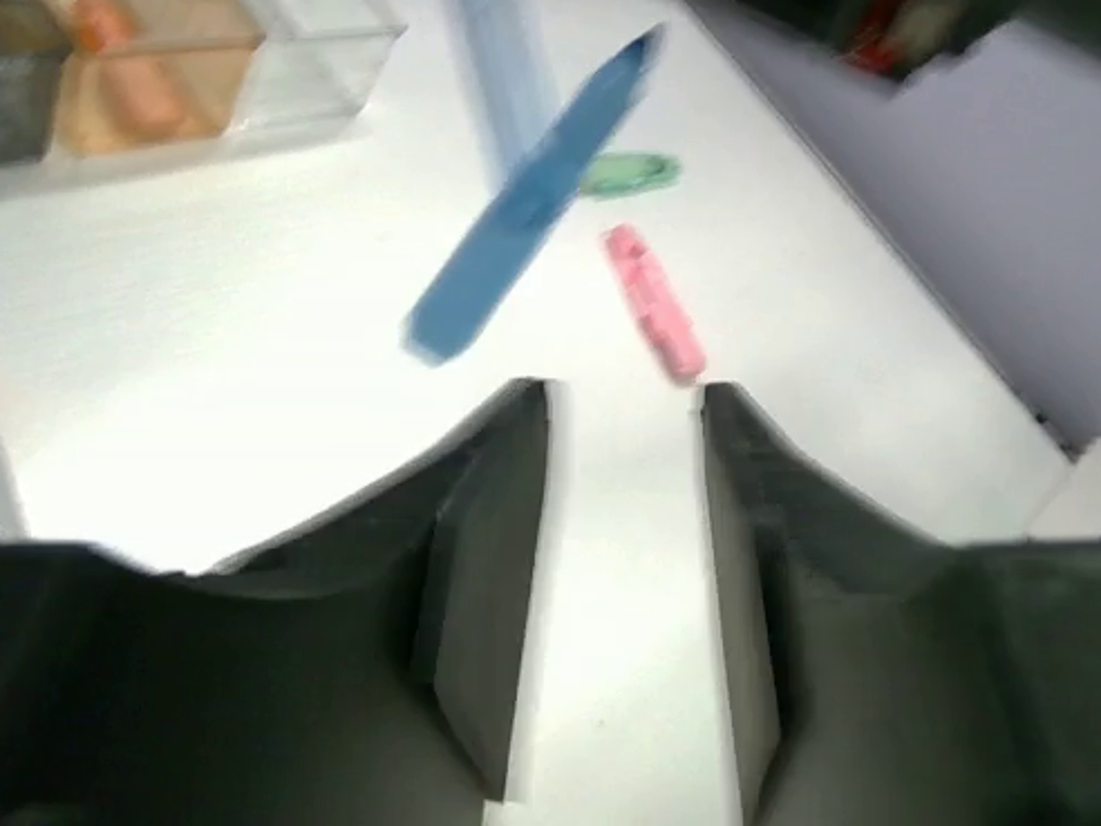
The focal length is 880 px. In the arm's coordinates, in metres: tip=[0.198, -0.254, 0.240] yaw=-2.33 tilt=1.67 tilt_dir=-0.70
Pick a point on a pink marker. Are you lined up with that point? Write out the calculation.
Pink marker: pixel (659, 312)
Where the gripper would land if lowered vertically: (289, 777)
Error right in the picture ≈ 0.136 m
Error up in the picture ≈ 0.274 m
Picture right, in the arm's axes = (cos(yaw), sin(yaw)) = (cos(-2.33), sin(-2.33)) = (-0.688, -0.725)
Picture up, in the arm's axes = (-sin(yaw), cos(yaw)) = (0.725, -0.688)
Move = error right · picture right + error up · picture up = 0.136 · (-0.688, -0.725) + 0.274 · (0.725, -0.688) = (0.105, -0.287) m
Goal = tip + move = (0.198, -0.254) + (0.105, -0.287) = (0.303, -0.541) m
Distance to move = √(0.105² + (-0.287)²) = 0.306 m
Lined up (within 0.02 m)? 0.306 ≥ 0.02, so no
